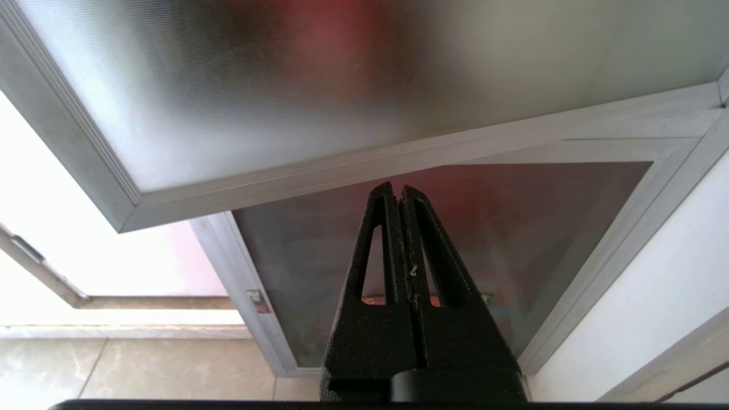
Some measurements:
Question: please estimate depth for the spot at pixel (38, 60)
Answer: Around 20.8cm

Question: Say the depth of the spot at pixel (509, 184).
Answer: Around 49.0cm

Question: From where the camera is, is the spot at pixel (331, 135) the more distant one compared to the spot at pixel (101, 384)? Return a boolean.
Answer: False

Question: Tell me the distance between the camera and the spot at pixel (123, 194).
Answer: Around 28.2cm

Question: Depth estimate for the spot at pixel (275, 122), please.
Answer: Around 27.7cm

